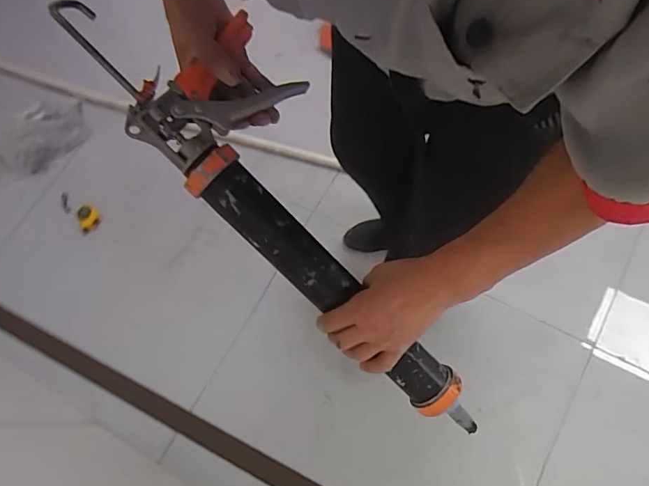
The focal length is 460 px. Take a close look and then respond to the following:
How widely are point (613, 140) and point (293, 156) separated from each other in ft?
3.766

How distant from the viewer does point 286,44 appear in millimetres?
1530

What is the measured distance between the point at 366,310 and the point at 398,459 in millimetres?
825

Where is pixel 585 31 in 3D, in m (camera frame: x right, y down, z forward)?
(0.129, -0.104, 0.232)

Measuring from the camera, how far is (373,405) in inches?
45.46

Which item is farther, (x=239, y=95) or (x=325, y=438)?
(x=325, y=438)

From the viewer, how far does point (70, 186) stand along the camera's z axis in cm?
150.2

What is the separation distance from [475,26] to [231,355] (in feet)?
3.680

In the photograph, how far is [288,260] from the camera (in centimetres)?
46.5

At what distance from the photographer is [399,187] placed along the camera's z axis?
37.23 inches

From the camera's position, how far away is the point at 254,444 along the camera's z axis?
1084 millimetres

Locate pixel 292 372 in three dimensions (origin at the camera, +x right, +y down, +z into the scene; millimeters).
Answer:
(-83, 337, 1166)

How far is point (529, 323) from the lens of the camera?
3.866ft

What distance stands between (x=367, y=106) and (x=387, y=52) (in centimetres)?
59.1

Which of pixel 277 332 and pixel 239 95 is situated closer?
pixel 239 95

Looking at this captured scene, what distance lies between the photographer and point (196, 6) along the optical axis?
0.475 m

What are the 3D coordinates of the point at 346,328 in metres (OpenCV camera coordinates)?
(0.022, 0.088, 0.464)

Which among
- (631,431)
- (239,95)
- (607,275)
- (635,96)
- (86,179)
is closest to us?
(635,96)

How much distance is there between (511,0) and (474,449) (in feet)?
3.564

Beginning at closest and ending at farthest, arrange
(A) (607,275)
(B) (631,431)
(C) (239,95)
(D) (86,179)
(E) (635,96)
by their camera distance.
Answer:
1. (E) (635,96)
2. (C) (239,95)
3. (B) (631,431)
4. (A) (607,275)
5. (D) (86,179)

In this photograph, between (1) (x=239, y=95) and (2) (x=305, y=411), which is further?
(2) (x=305, y=411)

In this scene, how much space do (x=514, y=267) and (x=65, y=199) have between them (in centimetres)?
149.6

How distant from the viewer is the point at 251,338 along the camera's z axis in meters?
1.247
